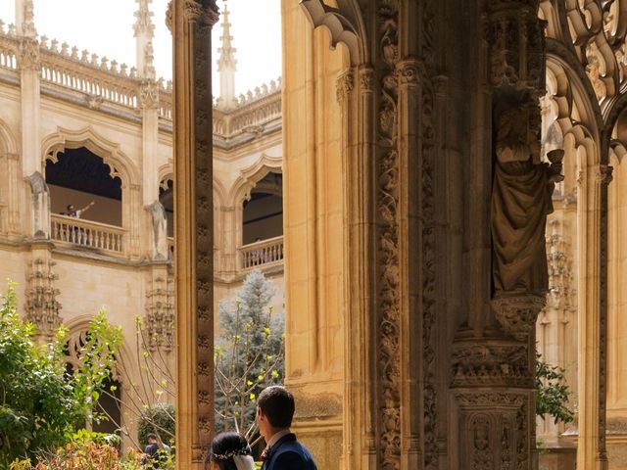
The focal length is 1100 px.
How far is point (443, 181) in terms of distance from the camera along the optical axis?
5.44m

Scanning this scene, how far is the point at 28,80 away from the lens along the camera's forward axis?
19312 mm

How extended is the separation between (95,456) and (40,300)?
1410 cm

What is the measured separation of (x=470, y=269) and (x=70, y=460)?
219 centimetres

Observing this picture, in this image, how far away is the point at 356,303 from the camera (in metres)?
5.05

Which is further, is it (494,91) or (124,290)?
(124,290)

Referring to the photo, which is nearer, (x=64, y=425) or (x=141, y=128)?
(x=64, y=425)

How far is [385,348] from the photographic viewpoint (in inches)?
200

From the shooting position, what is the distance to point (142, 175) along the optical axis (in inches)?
833

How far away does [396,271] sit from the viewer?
16.8 ft

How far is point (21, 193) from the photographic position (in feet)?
63.3

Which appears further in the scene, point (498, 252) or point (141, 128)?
point (141, 128)

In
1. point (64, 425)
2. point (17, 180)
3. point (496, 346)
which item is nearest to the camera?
point (496, 346)

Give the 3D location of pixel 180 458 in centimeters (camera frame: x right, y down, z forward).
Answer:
(-50, 84, 410)

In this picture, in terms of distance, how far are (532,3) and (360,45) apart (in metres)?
0.97

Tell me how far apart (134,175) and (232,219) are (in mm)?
2340

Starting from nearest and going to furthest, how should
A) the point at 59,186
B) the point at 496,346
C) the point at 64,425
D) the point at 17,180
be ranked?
1. the point at 496,346
2. the point at 64,425
3. the point at 17,180
4. the point at 59,186

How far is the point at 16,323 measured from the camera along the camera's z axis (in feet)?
26.5

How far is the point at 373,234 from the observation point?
5113mm

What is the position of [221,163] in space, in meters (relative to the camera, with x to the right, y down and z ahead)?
(-1.86, -1.47, 22.36)

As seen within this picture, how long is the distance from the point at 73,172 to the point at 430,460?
2076cm

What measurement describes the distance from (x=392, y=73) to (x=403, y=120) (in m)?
0.26

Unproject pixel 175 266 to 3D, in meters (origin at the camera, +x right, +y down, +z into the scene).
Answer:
(-0.53, 0.12, 4.26)
